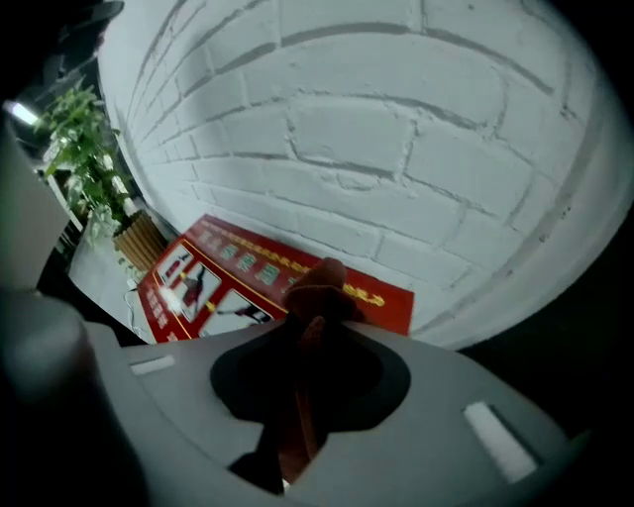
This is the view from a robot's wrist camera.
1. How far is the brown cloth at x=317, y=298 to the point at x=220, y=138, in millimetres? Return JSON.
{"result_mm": 263}
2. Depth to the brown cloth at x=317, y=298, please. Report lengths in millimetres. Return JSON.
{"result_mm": 103}
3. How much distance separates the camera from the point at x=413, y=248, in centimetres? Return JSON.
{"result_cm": 16.0}
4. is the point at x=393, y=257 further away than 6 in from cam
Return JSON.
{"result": true}
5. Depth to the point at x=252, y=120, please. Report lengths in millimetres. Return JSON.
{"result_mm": 135}
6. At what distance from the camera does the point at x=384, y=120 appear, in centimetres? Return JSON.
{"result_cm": 8.9}
